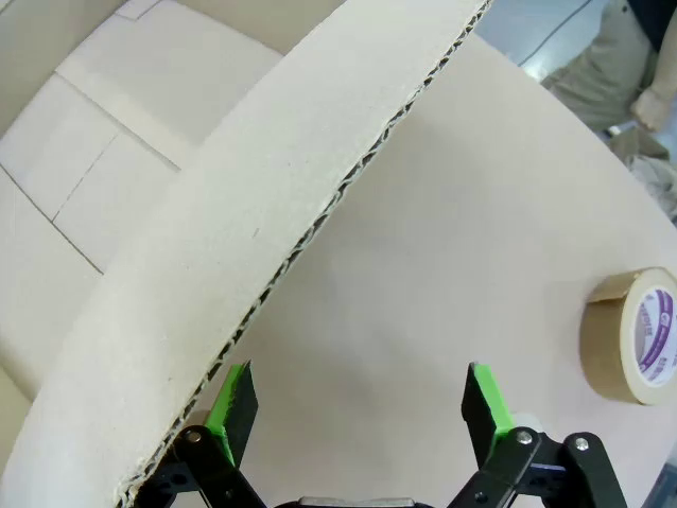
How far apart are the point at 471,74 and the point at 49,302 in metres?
0.392

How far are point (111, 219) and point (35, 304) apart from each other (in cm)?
9.3

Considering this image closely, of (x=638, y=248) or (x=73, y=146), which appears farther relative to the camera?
(x=638, y=248)

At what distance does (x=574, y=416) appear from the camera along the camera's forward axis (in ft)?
0.838

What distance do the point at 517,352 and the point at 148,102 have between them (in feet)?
1.135

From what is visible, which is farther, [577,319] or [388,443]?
[577,319]

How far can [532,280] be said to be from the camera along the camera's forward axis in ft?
0.891

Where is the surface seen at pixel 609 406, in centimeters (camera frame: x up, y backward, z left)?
(-13.4, -26.0, -24.1)

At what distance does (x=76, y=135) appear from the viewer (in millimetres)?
252

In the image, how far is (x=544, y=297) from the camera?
0.887ft

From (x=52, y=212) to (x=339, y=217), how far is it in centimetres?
22.4

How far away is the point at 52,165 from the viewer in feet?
0.803

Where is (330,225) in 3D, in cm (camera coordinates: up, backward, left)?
(2.0, -26.2, 0.5)

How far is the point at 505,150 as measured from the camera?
0.289 metres

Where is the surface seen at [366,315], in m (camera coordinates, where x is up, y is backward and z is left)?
(-0.041, -0.254, -0.019)

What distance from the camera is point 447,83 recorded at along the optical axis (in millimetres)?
294

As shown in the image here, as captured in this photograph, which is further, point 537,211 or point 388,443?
point 537,211

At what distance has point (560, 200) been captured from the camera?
11.30 inches

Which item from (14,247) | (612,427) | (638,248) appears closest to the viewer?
(14,247)

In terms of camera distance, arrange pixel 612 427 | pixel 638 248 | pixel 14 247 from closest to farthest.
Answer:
pixel 14 247, pixel 612 427, pixel 638 248

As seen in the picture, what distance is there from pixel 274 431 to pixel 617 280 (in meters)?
0.291

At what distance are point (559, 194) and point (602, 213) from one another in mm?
53

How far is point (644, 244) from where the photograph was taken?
0.292 m
